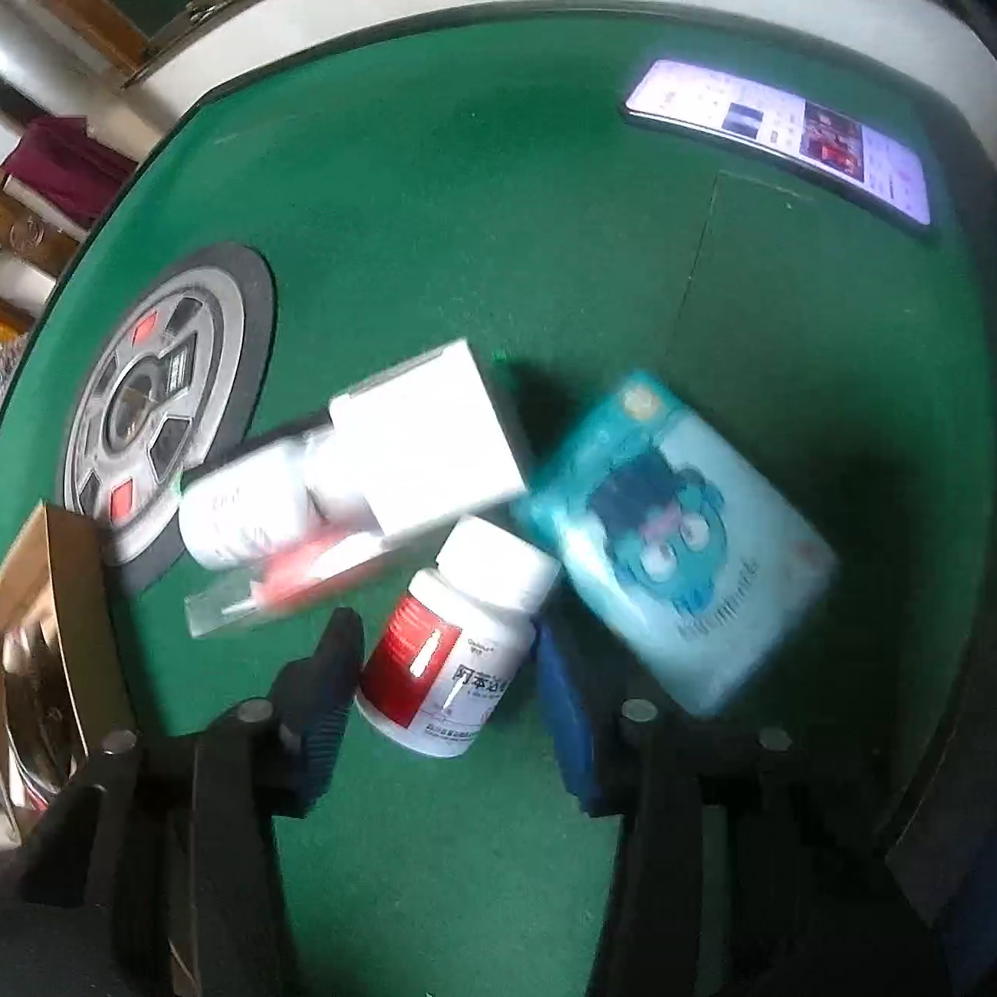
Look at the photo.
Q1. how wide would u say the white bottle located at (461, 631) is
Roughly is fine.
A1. Around 3 centimetres across.

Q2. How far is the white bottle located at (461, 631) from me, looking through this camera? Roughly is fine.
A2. I'd say 10 centimetres.

